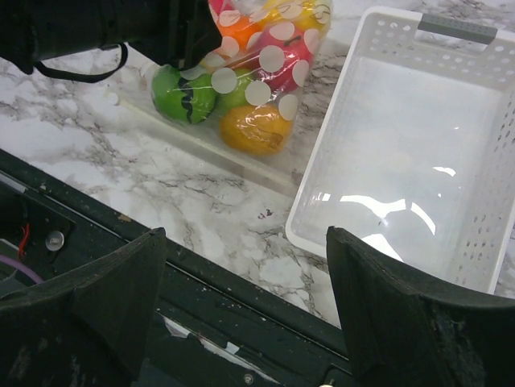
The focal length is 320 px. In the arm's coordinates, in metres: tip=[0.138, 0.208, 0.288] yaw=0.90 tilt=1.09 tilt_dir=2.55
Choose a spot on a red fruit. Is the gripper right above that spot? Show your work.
Red fruit: pixel (285, 48)
Going straight down, the gripper lands at: (291, 255)
Gap right in the image ~ 0.009 m
Gap up in the image ~ 0.230 m
Image right, in the arm's axes = (cos(yaw), sin(yaw)) = (cos(0.90), sin(0.90)) = (0.622, 0.783)
Image up, in the arm's axes = (-sin(yaw), cos(yaw)) = (-0.783, 0.622)
Move = gap right * image right + gap up * image up = 0.009 * (0.622, 0.783) + 0.230 * (-0.783, 0.622) = (-0.174, 0.150) m
Target = tip + move = (0.138, 0.208) + (-0.174, 0.150) = (-0.036, 0.358) m
Length of the move = sqrt((-0.174)**2 + 0.150**2) = 0.230 m
Lined up (within 0.02 m)? 0.230 >= 0.02, so no
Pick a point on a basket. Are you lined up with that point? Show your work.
Basket: pixel (410, 169)
Going straight down, the gripper lands at: (291, 255)
Gap right in the image ~ 0.159 m
Gap up in the image ~ 0.105 m
Image right, in the arm's axes = (cos(yaw), sin(yaw)) = (cos(0.90), sin(0.90)) = (0.622, 0.783)
Image up, in the arm's axes = (-sin(yaw), cos(yaw)) = (-0.783, 0.622)
Move = gap right * image right + gap up * image up = 0.159 * (0.622, 0.783) + 0.105 * (-0.783, 0.622) = (0.017, 0.190) m
Target = tip + move = (0.138, 0.208) + (0.017, 0.190) = (0.155, 0.398) m
Length of the move = sqrt(0.017**2 + 0.190**2) = 0.191 m
Lined up (within 0.02 m)? 0.191 >= 0.02, so no
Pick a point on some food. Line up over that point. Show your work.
Food: pixel (183, 94)
Going straight down, the gripper lands at: (291, 255)
Gap right in the image ~ -0.111 m
Gap up in the image ~ 0.182 m
Image right, in the arm's axes = (cos(yaw), sin(yaw)) = (cos(0.90), sin(0.90)) = (0.622, 0.783)
Image up, in the arm's axes = (-sin(yaw), cos(yaw)) = (-0.783, 0.622)
Move = gap right * image right + gap up * image up = -0.111 * (0.622, 0.783) + 0.182 * (-0.783, 0.622) = (-0.212, 0.026) m
Target = tip + move = (0.138, 0.208) + (-0.212, 0.026) = (-0.074, 0.234) m
Length of the move = sqrt((-0.212)**2 + 0.026**2) = 0.214 m
Lined up before moving (within 0.02 m)? 0.214 >= 0.02, so no
